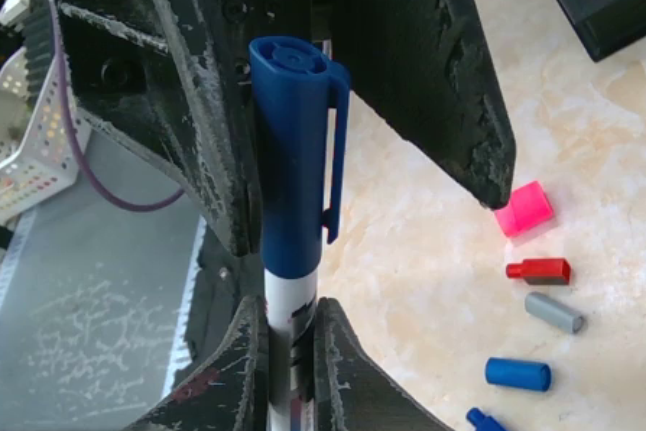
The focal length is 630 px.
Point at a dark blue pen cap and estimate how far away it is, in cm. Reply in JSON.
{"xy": [507, 372], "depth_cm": 32.7}
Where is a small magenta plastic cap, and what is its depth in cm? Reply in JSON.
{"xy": [525, 213], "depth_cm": 37.1}
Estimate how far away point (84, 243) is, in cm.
70.3
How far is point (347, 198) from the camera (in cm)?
48.8
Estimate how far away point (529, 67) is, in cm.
43.8
